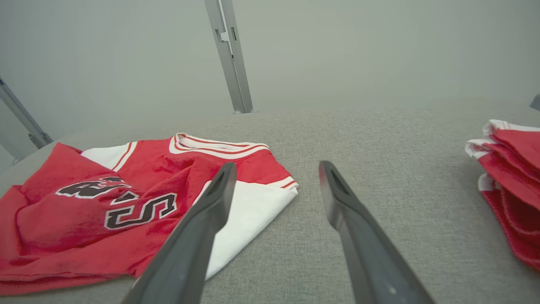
Is pixel x=252, y=91 nearer the camera than pixel x=460, y=136, or is it the reverse?
Answer:
Pixel x=460, y=136
Is pixel x=311, y=153 nearer the camera than pixel x=140, y=35, or is it the reverse?
Answer:
Pixel x=311, y=153
What's the depth to pixel x=345, y=73?
Answer:
Approximately 63.6 cm
How far away from the viewer does pixel x=143, y=49 sit?
Answer:
Approximately 66.8 cm
Depth reading at pixel x=115, y=46?
Answer:
Approximately 67.3 cm
Work out how far pixel x=311, y=153 is from pixel x=143, y=49.
Answer:
Approximately 69.6 cm
